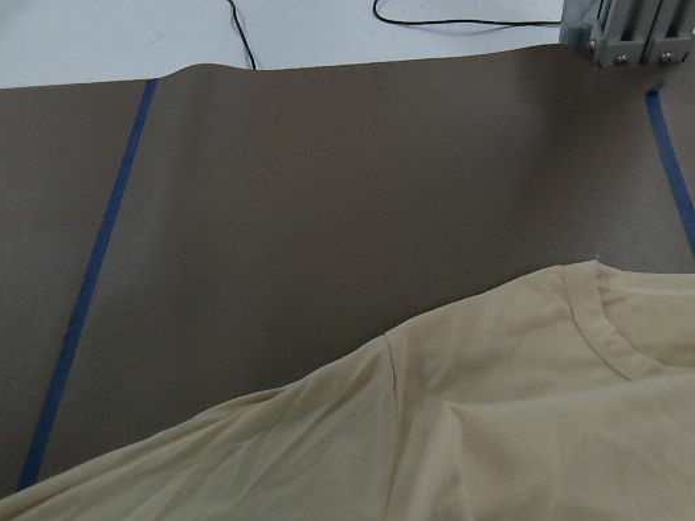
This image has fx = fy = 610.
What's the depth of the spot at pixel (651,242) in this frame, in meters? No need to be exact.

Approx. 0.38 m

Estimate how far from the lens the spot at pixel (638,478) is. Measure in meters. No need to be exact.

Approx. 0.30 m

What is the Euclidean distance between the spot at pixel (638,478) and the spot at pixel (416,155), in meters? No need to be exact.

Approx. 0.25 m

Can you tell how far the spot at pixel (286,437) is from the camera, in meters? No need to be exact.

Approx. 0.34 m

ok so the spot at pixel (40,427) and the spot at pixel (452,72), which one is further away from the camera in this shot

The spot at pixel (452,72)

Checking: how far is the spot at pixel (40,427) from the spot at pixel (452,72), in meters? No need to be exact.

Approx. 0.39 m

